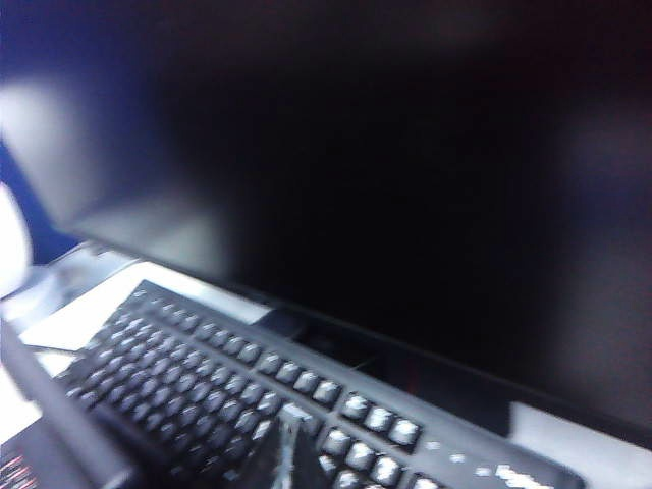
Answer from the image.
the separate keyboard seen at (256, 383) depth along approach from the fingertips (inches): 7.6
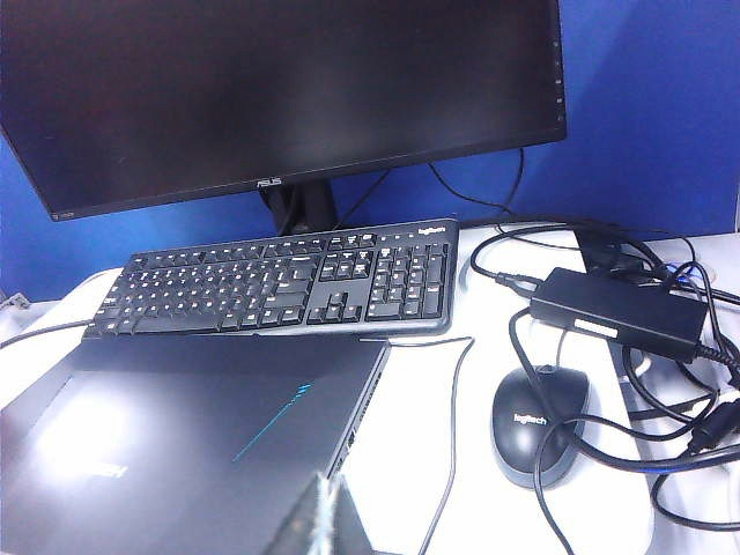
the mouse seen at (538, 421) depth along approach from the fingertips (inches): 6.9
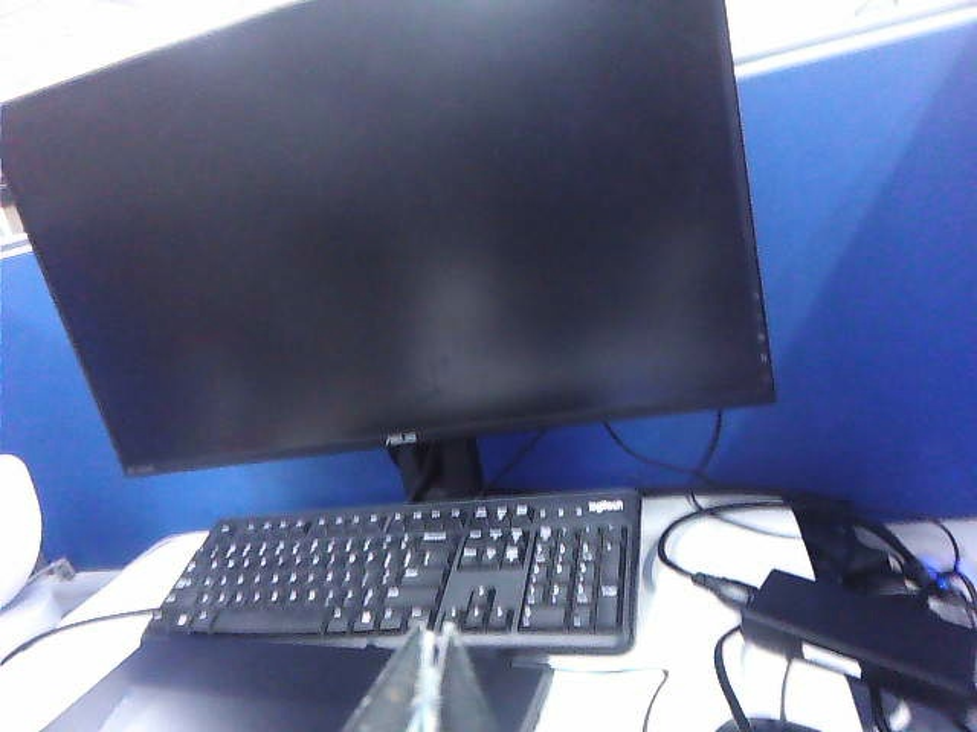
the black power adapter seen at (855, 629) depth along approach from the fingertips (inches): 8.9
